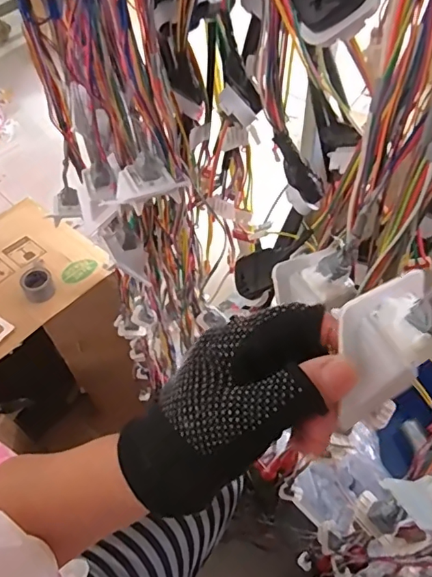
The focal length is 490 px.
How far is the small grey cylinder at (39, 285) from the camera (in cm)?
78.3
